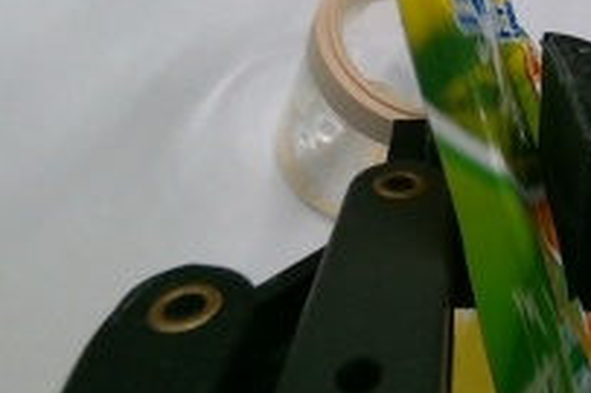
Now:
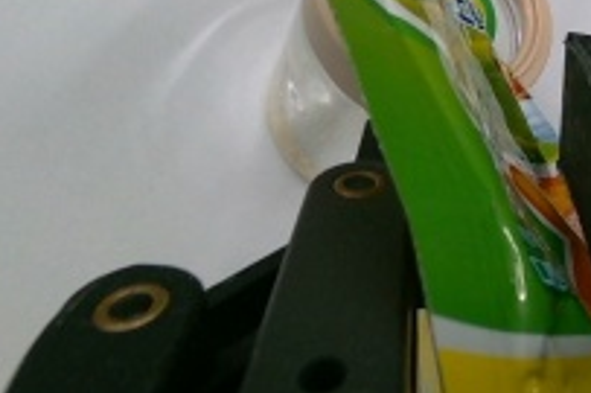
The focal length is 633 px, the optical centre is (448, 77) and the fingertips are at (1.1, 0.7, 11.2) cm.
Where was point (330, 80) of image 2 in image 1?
[336, 115]
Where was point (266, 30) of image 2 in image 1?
[273, 81]
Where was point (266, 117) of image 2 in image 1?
[276, 156]
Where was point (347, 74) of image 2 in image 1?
[353, 108]
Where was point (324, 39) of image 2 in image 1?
[328, 78]
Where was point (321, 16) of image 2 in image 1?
[325, 59]
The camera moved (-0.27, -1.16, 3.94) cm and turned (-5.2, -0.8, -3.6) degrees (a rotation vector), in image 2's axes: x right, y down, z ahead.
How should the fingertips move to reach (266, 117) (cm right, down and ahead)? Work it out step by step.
Match in image 1: (276, 156)
Lens distortion: small
Corrected for the turn = (276, 156) rotated by (5.2, 0.8, 3.6) degrees = (284, 87)
Parallax in y = 87 − 117 = -30 px
Pixels from centre = 87 − 77 = 10 px
Depth = (focal length × move down − pixels from centre × move ahead) / parallax = (633 × (-1.16) − 10 × 3.94) / (-30) = (-734.28 − 39.4) / (-30) = -773.68 / (-30) = 25.8 cm
Right of the camera = (x − centre x) × depth / focal length = (266 − 448) × 25.8 / 633 = -7.4 cm
Down from the camera = (y − centre y) × depth / focal length = (117 − 77) × 25.8 / 633 = 1.6 cm
Offset = (right, down, depth) − fingertips = (-7.4, 1.6, 25.8) − (1.1, 0.7, 11.2) = (-8.5, 0.9, 14.6) cm
If I closed now, would that point be between the fingertips? no
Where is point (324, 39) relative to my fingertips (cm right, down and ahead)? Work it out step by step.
Match in image 1: (328, 78)
Lens distortion: small
Corrected for the turn = (328, 78) rotated by (5.2, 0.8, 3.6) degrees = (339, 13)
Parallax in y = 13 − 39 = -26 px
Pixels from centre = 13 − 77 = -64 px
Depth = (focal length × move down − pixels from centre × move ahead) / parallax = (633 × (-1.16) − (-64) × 3.94) / (-26) = (-734.28 − (-252.16)) / (-26) = -482.12 / (-26) = 18.5 cm
Right of the camera = (x − centre x) × depth / focal length = (324 − 448) × 18.5 / 633 = -3.6 cm
Down from the camera = (y − centre y) × depth / focal length = (39 − 77) × 18.5 / 633 = -1.1 cm
Offset = (right, down, depth) − fingertips = (-3.6, -1.1, 18.5) − (1.1, 0.7, 11.2) = (-4.7, -1.8, 7.3) cm
If I closed now, would that point be between the fingertips? no
